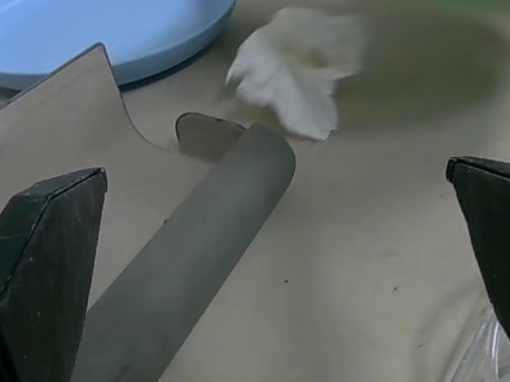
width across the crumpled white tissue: 5 centimetres
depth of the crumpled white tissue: 26 centimetres
